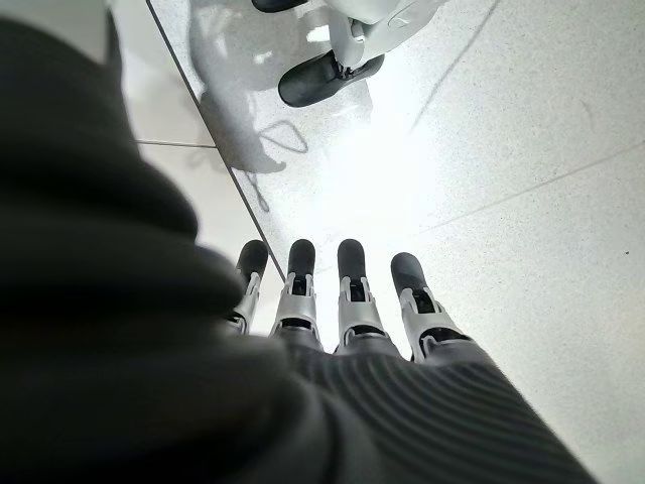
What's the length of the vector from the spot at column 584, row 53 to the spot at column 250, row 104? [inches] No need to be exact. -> Roughly 22 inches.
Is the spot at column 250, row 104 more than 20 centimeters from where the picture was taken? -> Yes.
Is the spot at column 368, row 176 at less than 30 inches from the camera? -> Yes.
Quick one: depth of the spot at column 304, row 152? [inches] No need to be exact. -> Roughly 22 inches.
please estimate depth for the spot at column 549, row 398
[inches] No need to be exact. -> Roughly 26 inches.
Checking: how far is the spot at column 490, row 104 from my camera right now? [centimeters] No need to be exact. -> Roughly 50 centimeters.
